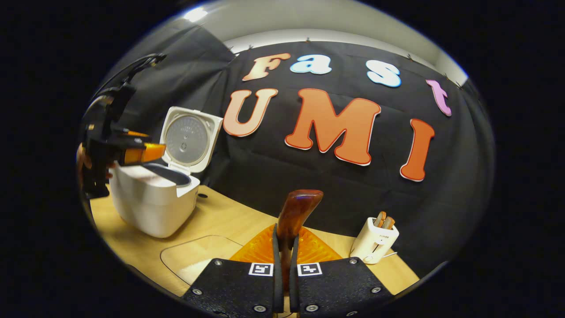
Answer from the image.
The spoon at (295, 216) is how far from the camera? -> I'd estimate 9.7 centimeters.
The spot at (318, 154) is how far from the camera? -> I'd estimate 56.0 centimeters.
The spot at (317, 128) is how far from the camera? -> I'd estimate 55.4 centimeters.
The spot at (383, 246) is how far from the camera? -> I'd estimate 28.2 centimeters.
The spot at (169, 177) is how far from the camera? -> I'd estimate 40.3 centimeters.
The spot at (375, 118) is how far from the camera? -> I'd estimate 47.3 centimeters.
